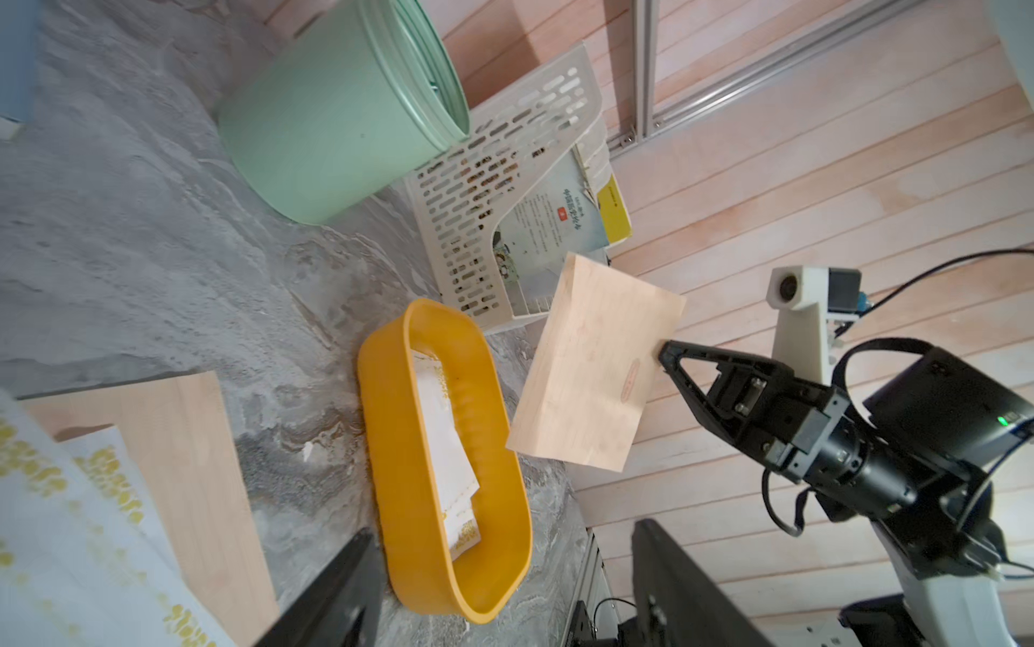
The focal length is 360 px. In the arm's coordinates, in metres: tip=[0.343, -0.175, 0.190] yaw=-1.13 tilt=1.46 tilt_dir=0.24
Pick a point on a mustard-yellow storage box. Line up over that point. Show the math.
Mustard-yellow storage box: pixel (400, 443)
Going straight down, the gripper lands at: (151, 626)
Gap right in the picture ≈ 0.075 m
Gap up in the picture ≈ 0.114 m
Picture right, in the arm's axes = (cos(yaw), sin(yaw)) = (cos(-1.13), sin(-1.13)) = (0.427, -0.904)
Picture up, in the arm's axes = (-sin(yaw), cos(yaw)) = (0.904, 0.427)
Move = gap right × picture right + gap up × picture up = 0.075 × (0.427, -0.904) + 0.114 × (0.904, 0.427) = (0.135, -0.019) m
Target = tip + move = (0.343, -0.175) + (0.135, -0.019) = (0.478, -0.194) m
Distance to move = √(0.135² + (-0.019)²) = 0.136 m
Lined up before moving (within 0.02 m)? 0.136 ≥ 0.02, so no
